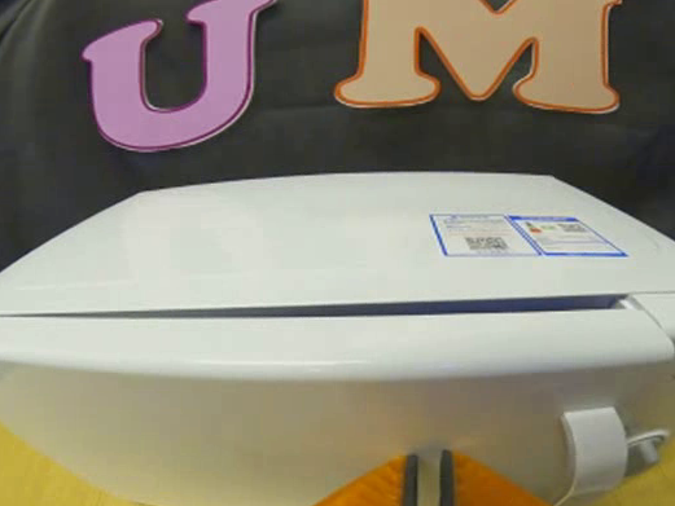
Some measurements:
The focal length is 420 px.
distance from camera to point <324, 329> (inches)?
roughly 4.7 inches

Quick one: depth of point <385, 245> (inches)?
roughly 6.9 inches

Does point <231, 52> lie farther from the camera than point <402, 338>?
yes

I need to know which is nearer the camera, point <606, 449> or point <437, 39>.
point <606, 449>

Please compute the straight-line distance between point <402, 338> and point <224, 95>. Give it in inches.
roughly 18.7 inches

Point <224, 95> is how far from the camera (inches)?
roughly 18.8 inches

